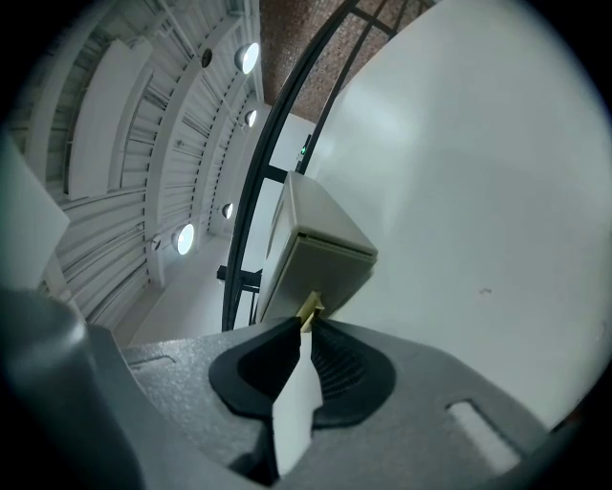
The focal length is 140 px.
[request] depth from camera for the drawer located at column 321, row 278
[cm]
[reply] The drawer located at column 321, row 278 sits about 10.7 cm away.
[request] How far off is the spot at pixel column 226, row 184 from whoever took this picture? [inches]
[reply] Approximately 161.8 in.
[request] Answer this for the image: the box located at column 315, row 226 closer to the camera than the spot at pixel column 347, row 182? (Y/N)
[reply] Y
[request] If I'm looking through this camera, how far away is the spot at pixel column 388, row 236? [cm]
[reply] 9.4 cm or so.
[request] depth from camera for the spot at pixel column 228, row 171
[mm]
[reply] Maybe 4005 mm.
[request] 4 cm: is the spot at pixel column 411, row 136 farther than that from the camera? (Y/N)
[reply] Y
